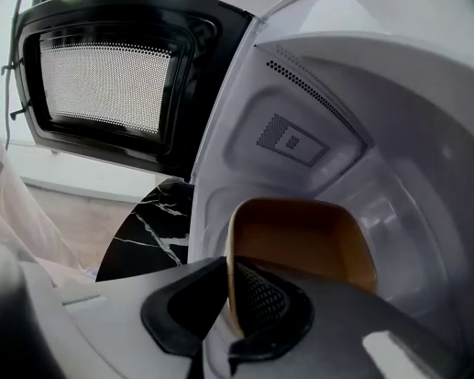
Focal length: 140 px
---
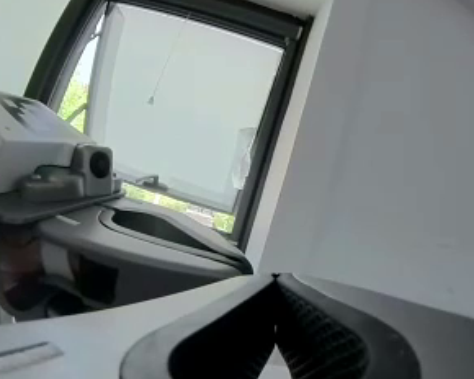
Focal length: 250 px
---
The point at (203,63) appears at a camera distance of 93.9 centimetres.
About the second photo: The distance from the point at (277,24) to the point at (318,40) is 26.8 centimetres.
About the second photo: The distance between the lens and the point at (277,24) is 73.7 centimetres.
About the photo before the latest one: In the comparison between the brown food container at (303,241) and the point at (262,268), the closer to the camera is the point at (262,268).
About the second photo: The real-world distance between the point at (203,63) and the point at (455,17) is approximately 95.9 centimetres.
